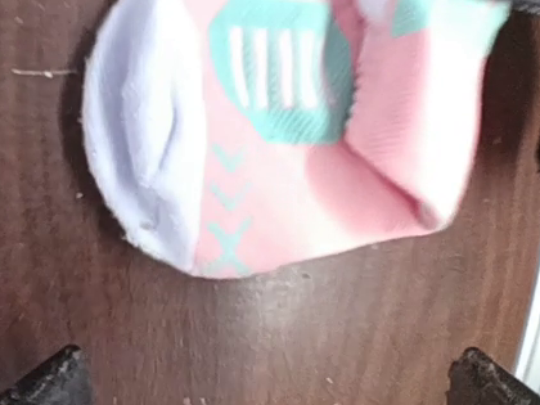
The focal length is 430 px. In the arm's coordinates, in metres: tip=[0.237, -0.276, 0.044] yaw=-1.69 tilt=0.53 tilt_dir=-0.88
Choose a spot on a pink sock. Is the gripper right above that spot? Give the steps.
Pink sock: at (279, 112)
Spot straight below the gripper: (221, 312)
Error right in the image ≈ 0.015 m
Error up in the image ≈ 0.064 m
Image right, in the arm's axes = (cos(yaw), sin(yaw)) = (cos(-1.69), sin(-1.69)) = (-0.119, -0.993)
Image up, in the arm's axes = (-sin(yaw), cos(yaw)) = (0.993, -0.119)
Move = error right · image right + error up · image up = 0.015 · (-0.119, -0.993) + 0.064 · (0.993, -0.119) = (0.062, -0.023) m
New position = tip + move = (0.237, -0.276) + (0.062, -0.023) = (0.299, -0.299) m
Length of the move = √(0.062² + (-0.023)²) = 0.066 m
Lined up (within 0.02 m)? 0.066 ≥ 0.02, so no
